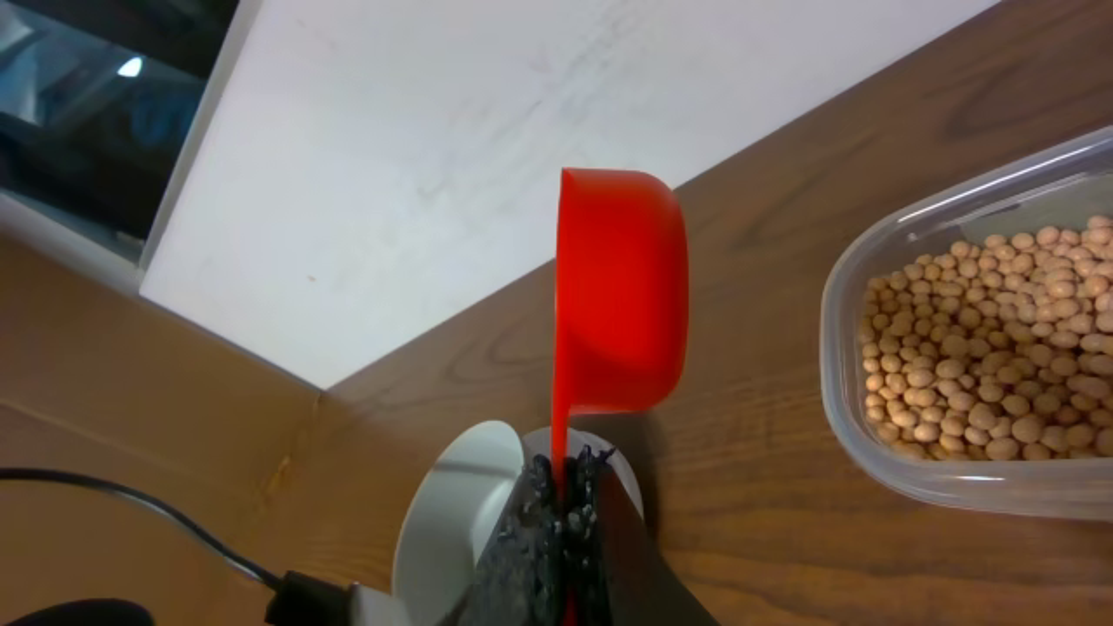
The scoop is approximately 2.3 centimeters in width.
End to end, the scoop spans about 4.4 centimeters.
